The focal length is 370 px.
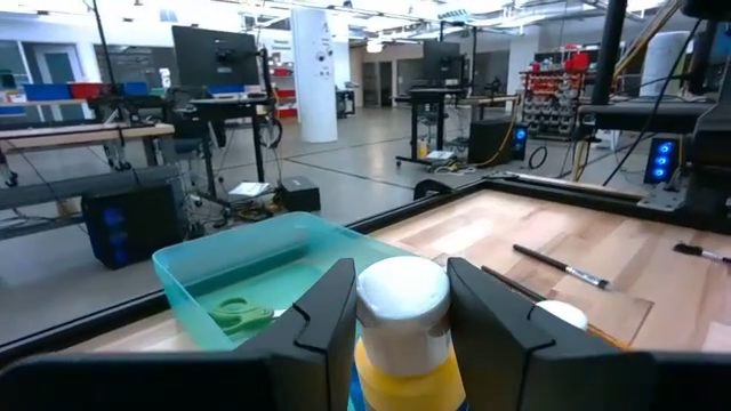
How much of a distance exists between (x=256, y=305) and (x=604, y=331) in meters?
0.34

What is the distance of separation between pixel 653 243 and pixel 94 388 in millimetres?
645

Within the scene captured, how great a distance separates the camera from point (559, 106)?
217.54 inches

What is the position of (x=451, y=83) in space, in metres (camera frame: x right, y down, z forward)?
(0.970, -1.463, 4.316)

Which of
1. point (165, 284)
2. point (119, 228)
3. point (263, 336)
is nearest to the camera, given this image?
point (263, 336)

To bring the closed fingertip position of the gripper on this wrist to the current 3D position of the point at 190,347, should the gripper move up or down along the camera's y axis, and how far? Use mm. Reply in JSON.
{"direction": "down", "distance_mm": 107}

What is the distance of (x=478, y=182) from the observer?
801 mm

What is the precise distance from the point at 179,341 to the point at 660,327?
451 millimetres

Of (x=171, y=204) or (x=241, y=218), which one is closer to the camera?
(x=171, y=204)

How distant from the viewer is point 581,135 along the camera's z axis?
3.851 ft

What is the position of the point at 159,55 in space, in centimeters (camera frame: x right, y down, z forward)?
(-270.5, -198.6, 473.7)

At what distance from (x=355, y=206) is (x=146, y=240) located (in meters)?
1.67

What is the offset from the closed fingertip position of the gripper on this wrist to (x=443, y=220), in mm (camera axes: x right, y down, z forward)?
(118, 1, 522)

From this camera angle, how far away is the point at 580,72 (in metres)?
5.25

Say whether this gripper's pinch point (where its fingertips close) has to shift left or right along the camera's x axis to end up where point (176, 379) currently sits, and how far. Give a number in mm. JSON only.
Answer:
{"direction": "left", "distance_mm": 29}

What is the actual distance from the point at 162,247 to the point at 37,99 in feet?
11.31

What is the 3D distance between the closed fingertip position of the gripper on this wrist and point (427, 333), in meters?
0.02

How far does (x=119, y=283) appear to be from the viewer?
7.238 ft

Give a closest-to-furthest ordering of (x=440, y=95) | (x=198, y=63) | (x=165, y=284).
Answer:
(x=165, y=284) → (x=198, y=63) → (x=440, y=95)

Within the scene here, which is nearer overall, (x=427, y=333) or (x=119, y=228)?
(x=427, y=333)

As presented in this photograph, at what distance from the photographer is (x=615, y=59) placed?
3.483 ft

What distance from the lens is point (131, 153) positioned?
3.75m

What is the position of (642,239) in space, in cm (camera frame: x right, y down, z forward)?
(39.9, 4.4, 53.4)

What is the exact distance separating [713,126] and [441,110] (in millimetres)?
4259

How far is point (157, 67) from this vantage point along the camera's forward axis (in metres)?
4.75

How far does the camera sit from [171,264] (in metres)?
0.39

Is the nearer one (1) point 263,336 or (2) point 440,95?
(1) point 263,336
